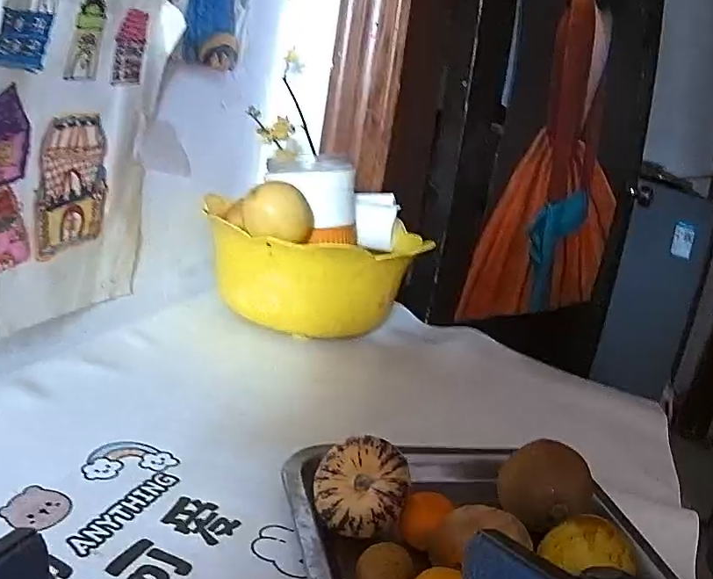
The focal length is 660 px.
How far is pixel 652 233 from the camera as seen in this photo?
174.5 cm

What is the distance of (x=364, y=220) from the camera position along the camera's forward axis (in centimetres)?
62.5

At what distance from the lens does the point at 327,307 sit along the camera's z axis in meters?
0.551

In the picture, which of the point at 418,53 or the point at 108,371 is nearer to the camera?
the point at 108,371

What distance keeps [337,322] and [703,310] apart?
2.127 meters

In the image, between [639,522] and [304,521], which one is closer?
[304,521]

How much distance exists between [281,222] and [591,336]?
3.975ft

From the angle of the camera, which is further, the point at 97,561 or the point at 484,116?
the point at 484,116

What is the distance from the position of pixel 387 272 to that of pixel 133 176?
0.228 meters

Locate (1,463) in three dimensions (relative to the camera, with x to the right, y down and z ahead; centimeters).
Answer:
(-19.3, 9.2, 30.9)

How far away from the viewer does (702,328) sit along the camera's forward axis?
87.42 inches

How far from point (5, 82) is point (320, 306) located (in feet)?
1.015

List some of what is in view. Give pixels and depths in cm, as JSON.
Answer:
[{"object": "metal tray", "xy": [304, 515], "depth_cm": 30.9}, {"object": "yellow fruit", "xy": [276, 212], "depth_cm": 50.6}, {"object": "yellow bowl", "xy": [302, 286], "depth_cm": 53.6}, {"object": "brown kiwi-like fruit", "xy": [545, 484], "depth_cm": 33.5}, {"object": "striped melon", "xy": [361, 486], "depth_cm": 30.7}]

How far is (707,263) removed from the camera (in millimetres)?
1992

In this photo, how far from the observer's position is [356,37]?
2.155 feet

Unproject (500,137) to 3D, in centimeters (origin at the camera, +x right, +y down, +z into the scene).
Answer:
(22.3, -23.4, 96.4)

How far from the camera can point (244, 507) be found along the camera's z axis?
1.071 ft

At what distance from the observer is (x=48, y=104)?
0.391 meters
